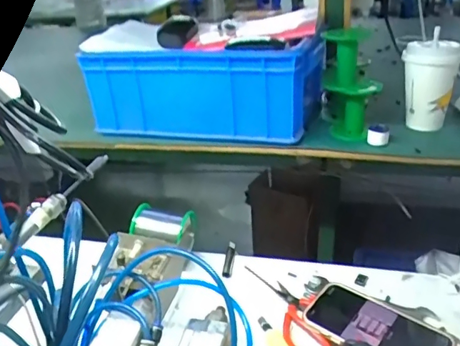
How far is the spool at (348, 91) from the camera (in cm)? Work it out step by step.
Opposite edges: (349, 27), (358, 141)
True span ≈ 16.5 cm
Span in pixels = √((358 − 349)² + (141 − 27)²) = 114 px
Focal length ≈ 480 px
Depth = focal length × true span ÷ span in pixels = 480 × 16.5 ÷ 114 = 69.5 cm
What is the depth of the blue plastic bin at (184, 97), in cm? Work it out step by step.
Opposite edges: (90, 103), (320, 89)
True span ≈ 35.2 cm
Span in pixels = √((320 − 90)² + (103 − 89)²) = 230 px
Depth = focal length × true span ÷ span in pixels = 480 × 35.2 ÷ 230 = 73.5 cm
